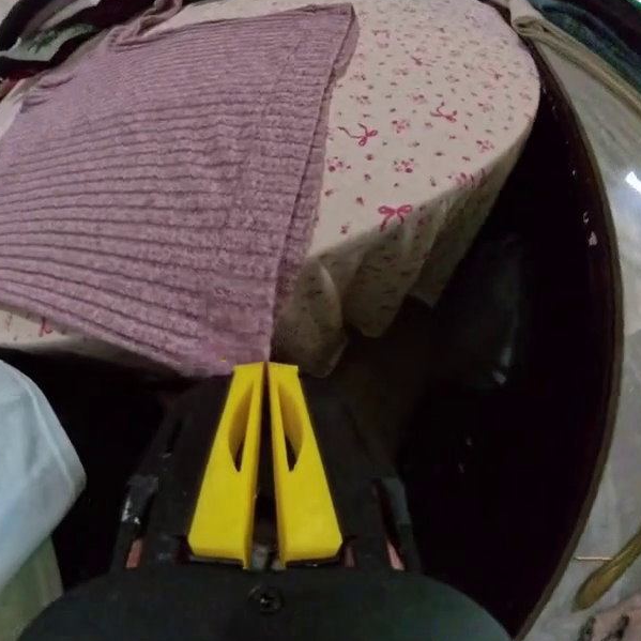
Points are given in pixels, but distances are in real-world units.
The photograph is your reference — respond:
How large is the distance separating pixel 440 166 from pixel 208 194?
7.58 inches

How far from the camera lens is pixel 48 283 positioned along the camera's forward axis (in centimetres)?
21.7

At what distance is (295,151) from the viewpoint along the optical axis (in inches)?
9.28

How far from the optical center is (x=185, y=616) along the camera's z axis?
0.03 metres

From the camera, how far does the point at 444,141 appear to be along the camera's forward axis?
9.53 inches

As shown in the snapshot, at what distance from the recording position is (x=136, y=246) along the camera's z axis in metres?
0.22

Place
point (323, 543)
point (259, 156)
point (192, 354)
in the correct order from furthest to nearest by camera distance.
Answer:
1. point (259, 156)
2. point (192, 354)
3. point (323, 543)

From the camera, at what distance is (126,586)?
1.28 inches

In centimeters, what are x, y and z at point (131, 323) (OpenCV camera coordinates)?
(-14.5, -0.2, 20.2)

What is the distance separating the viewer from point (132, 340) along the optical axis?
200 mm

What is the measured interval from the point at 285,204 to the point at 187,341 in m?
0.12

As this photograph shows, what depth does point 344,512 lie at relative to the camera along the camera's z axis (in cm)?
6.1

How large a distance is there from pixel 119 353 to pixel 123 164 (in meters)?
0.20

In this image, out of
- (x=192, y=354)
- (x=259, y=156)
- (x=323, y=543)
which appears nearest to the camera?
(x=323, y=543)

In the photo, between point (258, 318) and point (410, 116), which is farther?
point (410, 116)

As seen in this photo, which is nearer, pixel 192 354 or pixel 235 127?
pixel 192 354

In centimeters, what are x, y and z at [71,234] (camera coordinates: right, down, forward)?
(-24.1, -9.8, 22.9)

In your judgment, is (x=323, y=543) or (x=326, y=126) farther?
(x=326, y=126)

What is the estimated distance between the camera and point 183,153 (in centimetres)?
24.3

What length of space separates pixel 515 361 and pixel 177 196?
63.9cm

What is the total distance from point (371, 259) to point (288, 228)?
8.0 cm

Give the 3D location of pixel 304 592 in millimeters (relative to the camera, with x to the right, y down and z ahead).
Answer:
(-1, 48, 39)

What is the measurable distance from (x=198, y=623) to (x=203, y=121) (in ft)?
1.14
